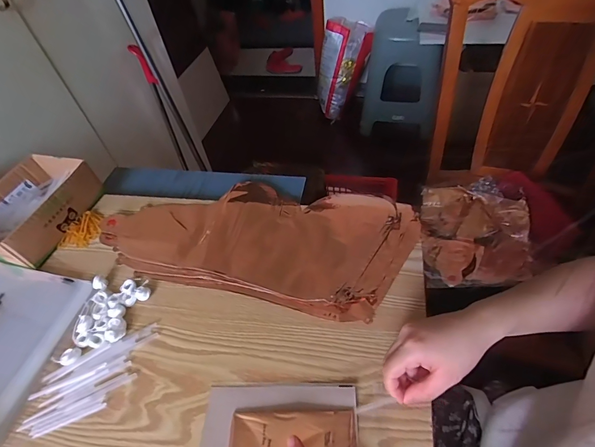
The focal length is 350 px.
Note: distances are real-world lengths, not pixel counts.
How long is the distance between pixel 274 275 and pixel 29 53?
30.35 inches

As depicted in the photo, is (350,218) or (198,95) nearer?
(350,218)

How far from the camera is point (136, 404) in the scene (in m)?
0.401

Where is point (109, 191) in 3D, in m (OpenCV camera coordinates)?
(-0.356, -0.061, 0.662)

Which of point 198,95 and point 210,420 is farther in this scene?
point 198,95

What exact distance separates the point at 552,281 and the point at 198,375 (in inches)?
16.47

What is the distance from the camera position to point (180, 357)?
0.432 meters

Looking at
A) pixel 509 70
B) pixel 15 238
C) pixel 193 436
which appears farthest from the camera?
pixel 509 70

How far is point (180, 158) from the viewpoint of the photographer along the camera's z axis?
1260mm

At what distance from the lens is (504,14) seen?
5.574ft

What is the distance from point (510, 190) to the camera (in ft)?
3.059

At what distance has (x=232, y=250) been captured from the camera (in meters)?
0.521

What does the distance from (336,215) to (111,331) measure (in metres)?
0.355

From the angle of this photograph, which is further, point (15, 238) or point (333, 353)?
point (15, 238)

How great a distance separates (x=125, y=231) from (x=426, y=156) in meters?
1.908

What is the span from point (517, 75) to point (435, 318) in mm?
739

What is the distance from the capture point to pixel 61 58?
0.886 m

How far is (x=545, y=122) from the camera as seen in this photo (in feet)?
2.967

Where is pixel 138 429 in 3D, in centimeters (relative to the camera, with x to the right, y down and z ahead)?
(-17.5, 22.6, 38.4)

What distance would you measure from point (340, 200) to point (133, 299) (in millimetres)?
346

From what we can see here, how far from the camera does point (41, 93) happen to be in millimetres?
841

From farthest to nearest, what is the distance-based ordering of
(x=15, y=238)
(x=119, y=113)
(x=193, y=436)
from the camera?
(x=119, y=113) > (x=15, y=238) > (x=193, y=436)

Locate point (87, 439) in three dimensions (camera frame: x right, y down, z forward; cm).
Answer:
(-23.1, 23.7, 38.4)
